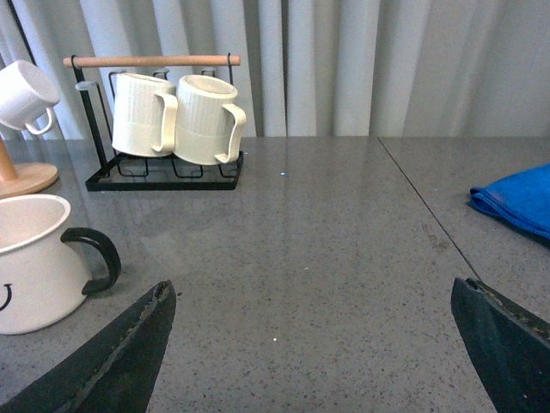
[request] In the direction the gripper is pointing, how far off is the cup located at (39, 267), in centimetres? Format: JSON
[reply] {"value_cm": 12.7}
[request] Are my finger tips less than 60 centimetres off from the blue cloth located at (516, 202)? Format: JSON
[reply] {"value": true}
[request] Based on this wrist cam shot, is the cup located at (39, 267) left of where the TCP is now? Format: JSON
[reply] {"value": true}
